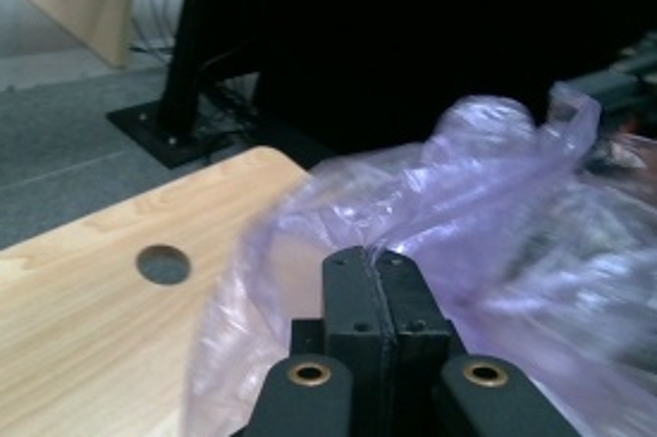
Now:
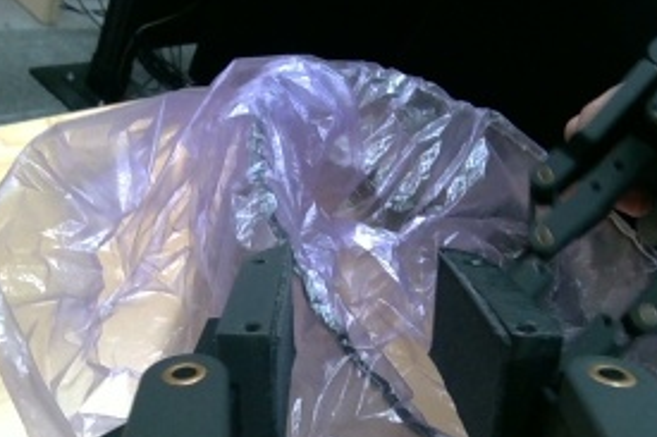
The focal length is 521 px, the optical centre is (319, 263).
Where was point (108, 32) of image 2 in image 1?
[176, 71]
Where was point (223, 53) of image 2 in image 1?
[283, 80]
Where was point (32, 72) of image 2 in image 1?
[109, 117]
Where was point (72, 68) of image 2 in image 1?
[144, 108]
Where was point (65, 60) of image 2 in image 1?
[137, 101]
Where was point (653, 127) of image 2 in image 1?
moved
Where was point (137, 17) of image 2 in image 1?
[200, 55]
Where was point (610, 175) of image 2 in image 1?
moved
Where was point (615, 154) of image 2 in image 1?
moved
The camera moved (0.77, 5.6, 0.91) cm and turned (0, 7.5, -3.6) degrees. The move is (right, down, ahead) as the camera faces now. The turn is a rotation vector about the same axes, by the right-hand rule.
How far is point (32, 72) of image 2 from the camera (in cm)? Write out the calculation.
Match in image 1: (109, 117)
Lens distortion: small
With the camera's turn undone = (109, 117) rotated by (0, -7.5, 3.6) degrees = (35, 92)
Disparity in y = 92 - 72 = 20 px
Pixels from centre = 92 - 263 = -171 px
Depth = (focal length · move down - pixels from centre · move ahead) / disparity = (521 · 5.6 - (-171) · 0.91) / 20 = (2917.6 - (-155.61)) / 20 = 3073.21 / 20 = 153.7 cm
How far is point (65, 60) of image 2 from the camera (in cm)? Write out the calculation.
Match in image 1: (137, 101)
Lens distortion: small
With the camera's turn undone = (137, 101) rotated by (0, -7.5, 3.6) degrees = (68, 78)
Disparity in y = 78 - 60 = 18 px
Pixels from centre = 78 - 263 = -185 px
Depth = (focal length · move down - pixels from centre · move ahead) / disparity = (521 · 5.6 - (-185) · 0.91) / 18 = (2917.6 - (-168.35)) / 18 = 3085.95 / 18 = 171.4 cm
